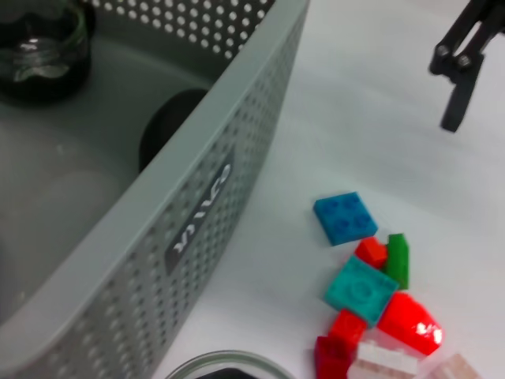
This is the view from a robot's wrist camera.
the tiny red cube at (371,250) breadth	2 centimeters
